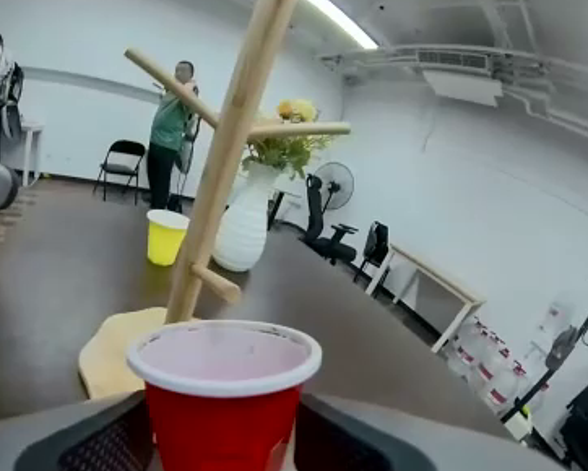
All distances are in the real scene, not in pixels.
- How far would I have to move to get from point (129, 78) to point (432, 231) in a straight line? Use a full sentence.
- Measured point to point, point (129, 78) and point (432, 231) are 4.25 m apart.
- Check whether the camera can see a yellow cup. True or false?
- true
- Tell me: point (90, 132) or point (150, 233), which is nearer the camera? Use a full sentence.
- Of the two, point (90, 132) and point (150, 233), the one nearest the camera is point (150, 233).
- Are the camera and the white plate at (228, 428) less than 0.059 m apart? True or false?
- I can't tell, because I don't see any white plate.
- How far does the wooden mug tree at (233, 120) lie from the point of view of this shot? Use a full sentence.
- The distance from the camera to the wooden mug tree at (233, 120) is 0.13 m.
